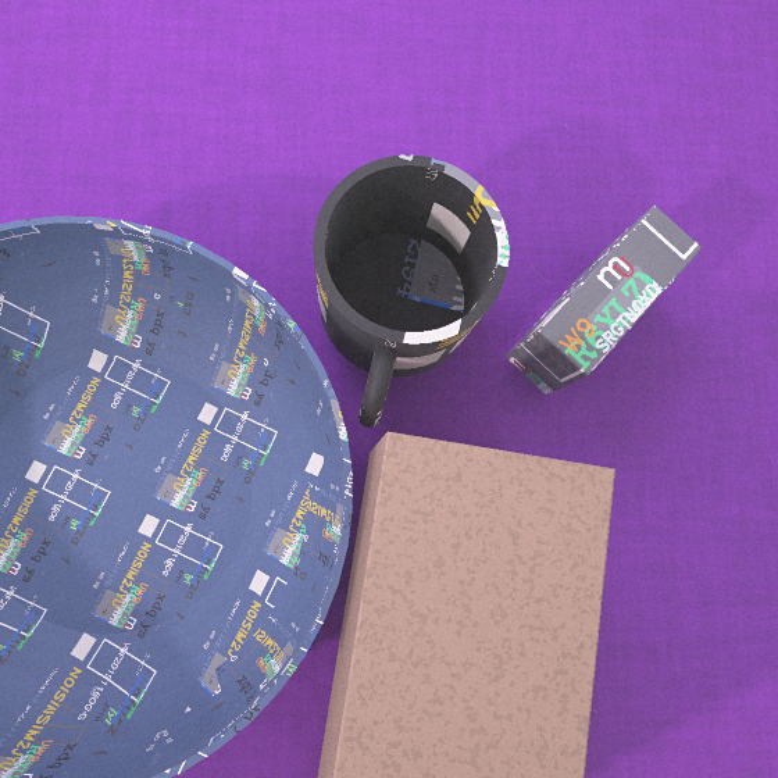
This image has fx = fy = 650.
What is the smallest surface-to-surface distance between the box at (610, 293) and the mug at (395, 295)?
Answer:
25 mm
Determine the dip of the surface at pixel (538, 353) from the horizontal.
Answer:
90 deg
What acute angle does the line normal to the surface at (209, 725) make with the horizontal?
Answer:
12 deg
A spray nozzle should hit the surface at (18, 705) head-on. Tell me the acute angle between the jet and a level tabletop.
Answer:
44 deg
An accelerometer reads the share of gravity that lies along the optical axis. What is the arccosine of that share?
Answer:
9 deg
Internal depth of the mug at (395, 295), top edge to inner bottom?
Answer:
78 mm
